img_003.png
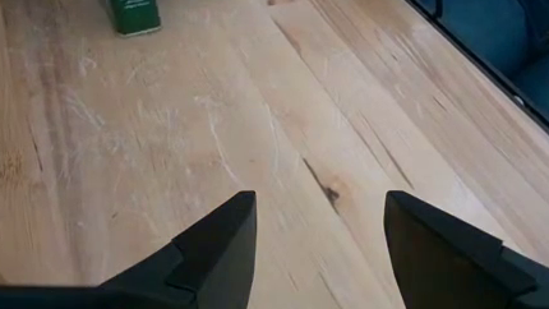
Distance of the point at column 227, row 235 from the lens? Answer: Estimated at 77 mm.
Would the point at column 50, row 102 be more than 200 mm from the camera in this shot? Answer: yes
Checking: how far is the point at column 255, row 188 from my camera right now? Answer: Somewhere near 238 mm.
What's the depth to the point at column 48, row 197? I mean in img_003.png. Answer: Estimated at 212 mm.
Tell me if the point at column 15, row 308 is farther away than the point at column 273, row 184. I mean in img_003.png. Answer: no
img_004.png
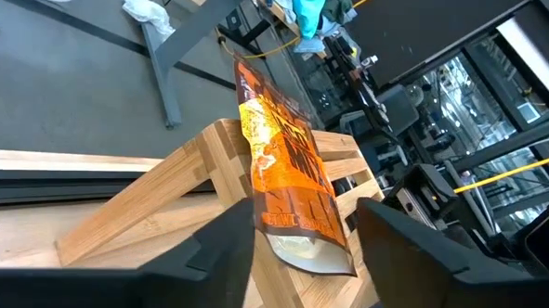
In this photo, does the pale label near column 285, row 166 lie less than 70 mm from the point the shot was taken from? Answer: no
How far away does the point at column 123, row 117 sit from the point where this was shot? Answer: 1338 mm, roughly.
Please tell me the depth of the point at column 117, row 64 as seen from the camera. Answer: 1463 mm from the camera.
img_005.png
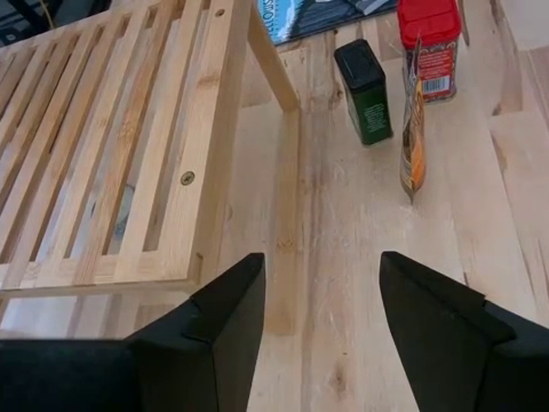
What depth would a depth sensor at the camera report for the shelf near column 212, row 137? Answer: It's about 220 mm away.
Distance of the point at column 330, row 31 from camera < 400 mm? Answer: no
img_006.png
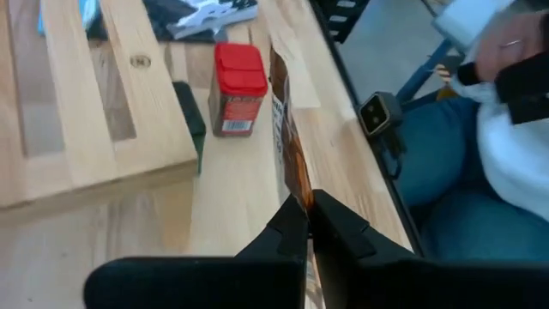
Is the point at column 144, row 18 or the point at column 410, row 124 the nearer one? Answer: That would be the point at column 144, row 18.
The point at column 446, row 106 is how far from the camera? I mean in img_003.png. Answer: It's about 312 mm away.
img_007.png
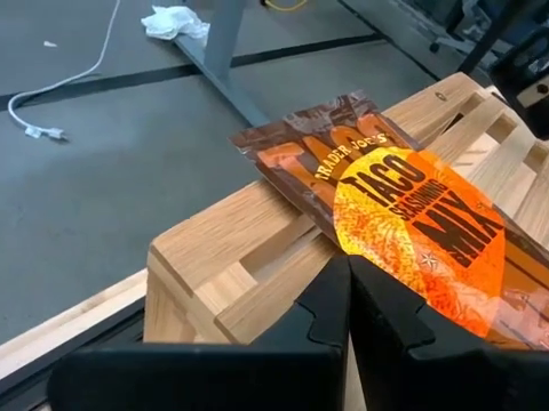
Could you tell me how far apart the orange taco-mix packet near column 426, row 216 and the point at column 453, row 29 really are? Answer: Just about 3273 mm.
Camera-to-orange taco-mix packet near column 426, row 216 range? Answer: That's 135 mm.
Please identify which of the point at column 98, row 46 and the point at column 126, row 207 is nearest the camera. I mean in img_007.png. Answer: The nearer one is the point at column 126, row 207.
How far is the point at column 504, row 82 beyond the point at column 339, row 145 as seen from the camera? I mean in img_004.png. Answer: I'd say 2718 mm.
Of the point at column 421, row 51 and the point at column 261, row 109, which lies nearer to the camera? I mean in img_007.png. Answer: The point at column 261, row 109 is nearer.
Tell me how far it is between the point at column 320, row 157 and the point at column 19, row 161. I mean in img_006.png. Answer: About 303 mm.
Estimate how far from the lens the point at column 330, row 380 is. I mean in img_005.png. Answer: The depth is 297 mm.
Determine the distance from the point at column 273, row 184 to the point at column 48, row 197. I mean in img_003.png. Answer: Somewhere around 120 mm.
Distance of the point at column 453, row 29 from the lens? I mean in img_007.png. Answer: About 2786 mm.
